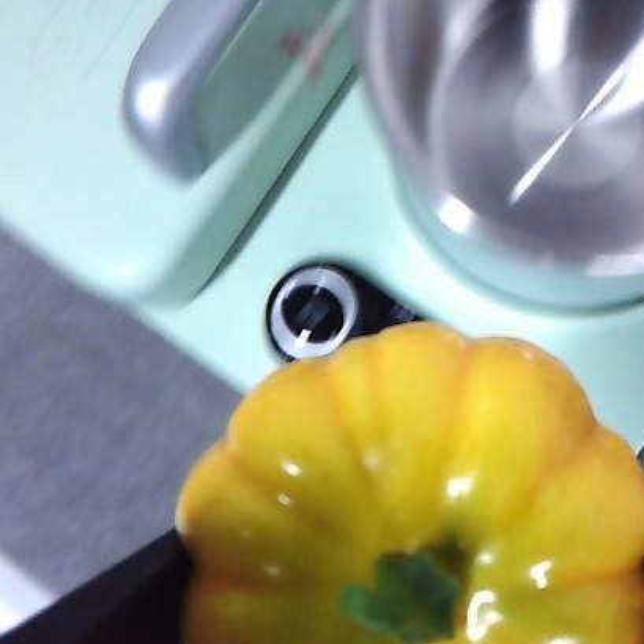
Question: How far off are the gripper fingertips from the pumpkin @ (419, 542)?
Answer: 2.0 centimeters.

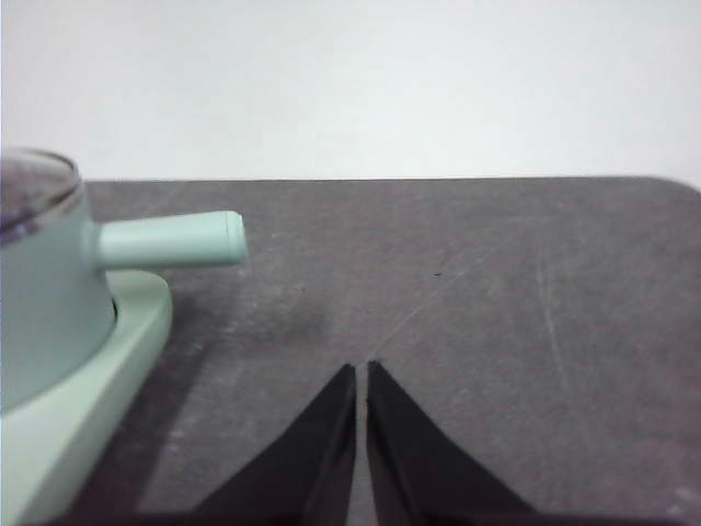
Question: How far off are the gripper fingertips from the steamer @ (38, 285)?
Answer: 19.3 centimeters.

